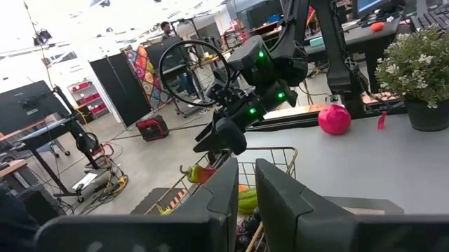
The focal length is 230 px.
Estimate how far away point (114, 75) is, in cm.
464.2
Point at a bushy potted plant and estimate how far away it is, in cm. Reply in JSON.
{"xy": [412, 72], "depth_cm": 44.2}
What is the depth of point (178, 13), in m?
5.12
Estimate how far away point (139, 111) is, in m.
5.09
